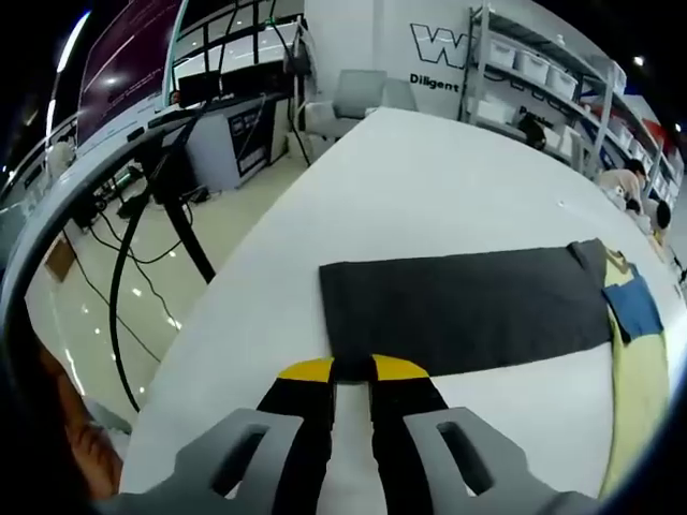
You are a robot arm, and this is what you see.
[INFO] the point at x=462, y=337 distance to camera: 13.9 centimetres.
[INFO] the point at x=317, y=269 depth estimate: 18.4 centimetres.
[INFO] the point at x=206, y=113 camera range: 122.1 centimetres.
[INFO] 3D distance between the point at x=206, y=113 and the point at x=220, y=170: 51.3 centimetres.
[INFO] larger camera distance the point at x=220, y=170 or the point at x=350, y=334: The point at x=220, y=170.
